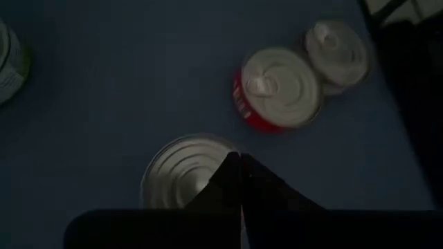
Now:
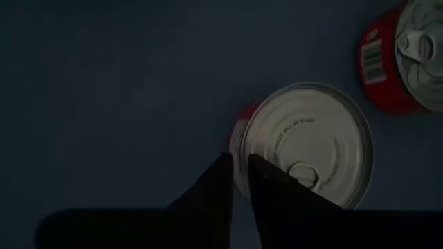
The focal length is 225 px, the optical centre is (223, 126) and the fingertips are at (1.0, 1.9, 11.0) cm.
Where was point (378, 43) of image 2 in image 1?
[238, 90]
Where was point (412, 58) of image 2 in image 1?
[263, 95]
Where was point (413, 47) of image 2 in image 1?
[262, 87]
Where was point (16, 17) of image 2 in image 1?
out of view
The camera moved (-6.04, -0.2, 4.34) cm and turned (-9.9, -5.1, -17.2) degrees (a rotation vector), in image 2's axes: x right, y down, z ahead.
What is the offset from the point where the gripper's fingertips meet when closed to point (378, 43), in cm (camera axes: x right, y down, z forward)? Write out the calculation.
Match in image 1: (238, 90)
Lens distortion: small
With the camera's turn undone = (238, 90) rotated by (9.9, 5.1, 17.2) degrees = (276, 58)
Shift in x = 276 - 378 = -102 px
Pixels from centre = 276 - 223 = 53 px
Depth = (focal length × move right - pixels from centre × move ahead) / shift = (225 × (-6.04) - 53 × 4.34) / (-102) = (-1359 - 230.02) / (-102) = -1589.02 / (-102) = 15.6 cm
Right of the camera ≈ 10.9 cm
Down from the camera ≈ -5.8 cm
From the fingertips = (right, down, depth) - fingertips = (10.9, -5.8, 15.6) - (1.0, 1.9, 11.0) = (9.9, -7.7, 4.6) cm
Between the fingers? no
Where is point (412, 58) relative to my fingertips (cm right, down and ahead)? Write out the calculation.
Match in image 1: (263, 95)
Lens distortion: small
With the camera's turn undone = (263, 95) rotated by (9.9, 5.1, 17.2) degrees = (299, 71)
Shift in x = 299 - 412 = -113 px
Pixels from centre = 299 - 223 = 76 px
Depth = (focal length × move right - pixels from centre × move ahead) / shift = (225 × (-6.04) - 76 × 4.34) / (-113) = (-1359 - 329.84) / (-113) = -1688.84 / (-113) = 14.9 cm
Right of the camera ≈ 12.7 cm
Down from the camera ≈ -4.6 cm
From the fingertips = (right, down, depth) - fingertips = (12.7, -4.6, 14.9) - (1.0, 1.9, 11.0) = (11.7, -6.5, 3.9) cm
Between the fingers? no
